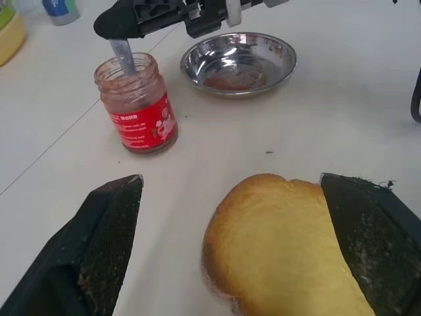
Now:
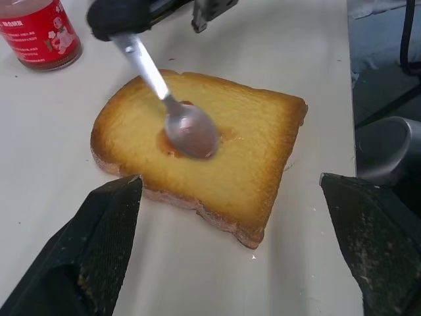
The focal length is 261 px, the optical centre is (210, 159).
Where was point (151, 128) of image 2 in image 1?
[265, 251]
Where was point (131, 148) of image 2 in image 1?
[246, 275]
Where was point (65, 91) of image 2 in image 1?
[164, 179]
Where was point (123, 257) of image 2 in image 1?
on the gripper
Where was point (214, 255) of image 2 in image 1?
out of view
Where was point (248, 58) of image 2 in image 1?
[354, 157]
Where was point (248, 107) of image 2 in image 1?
hidden
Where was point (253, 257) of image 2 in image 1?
out of view
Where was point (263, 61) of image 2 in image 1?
[371, 162]
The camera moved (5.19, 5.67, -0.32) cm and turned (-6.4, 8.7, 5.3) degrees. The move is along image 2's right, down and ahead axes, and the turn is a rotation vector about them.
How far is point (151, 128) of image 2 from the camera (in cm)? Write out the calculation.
Match in image 1: (265, 251)
Lens distortion: small
Corrected for the turn = (265, 251) rotated by (6.4, -8.7, -5.3) degrees = (230, 214)
Shift in y = 214 - 128 = 86 px
Pixels from centre = 214 - 159 = 55 px
Depth = (focal length · move down - pixels from centre · move ahead) / shift = (261 · 5.67 - 55 · (-0.32)) / 86 = (1479.87 - (-17.6)) / 86 = 1497.47 / 86 = 17.4 cm
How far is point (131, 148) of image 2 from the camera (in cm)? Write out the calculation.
Match in image 1: (246, 275)
Lens distortion: small
Corrected for the turn = (246, 275) rotated by (6.4, -8.7, -5.3) degrees = (214, 239)
Shift in y = 239 - 148 = 91 px
Pixels from centre = 239 - 159 = 80 px
Depth = (focal length · move down - pixels from centre · move ahead) / shift = (261 · 5.67 - 80 · (-0.32)) / 91 = (1479.87 - (-25.6)) / 91 = 1505.47 / 91 = 16.5 cm
